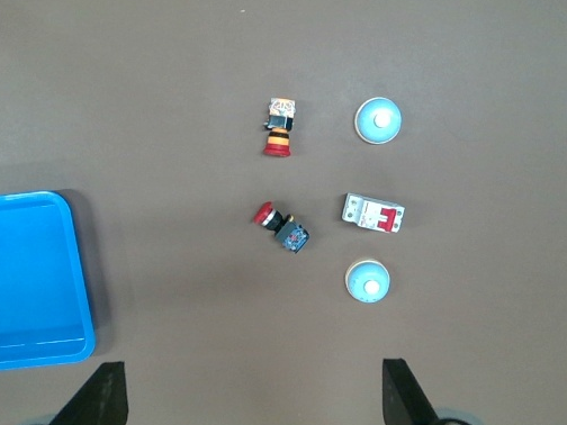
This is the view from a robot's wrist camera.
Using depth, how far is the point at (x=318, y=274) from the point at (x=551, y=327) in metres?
0.364
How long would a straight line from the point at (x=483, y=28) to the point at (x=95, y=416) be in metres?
0.651
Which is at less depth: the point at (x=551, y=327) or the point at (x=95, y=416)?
point at (x=95, y=416)
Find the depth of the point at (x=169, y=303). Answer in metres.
0.668
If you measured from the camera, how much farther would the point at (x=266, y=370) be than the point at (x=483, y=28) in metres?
0.089
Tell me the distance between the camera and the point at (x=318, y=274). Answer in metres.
0.655
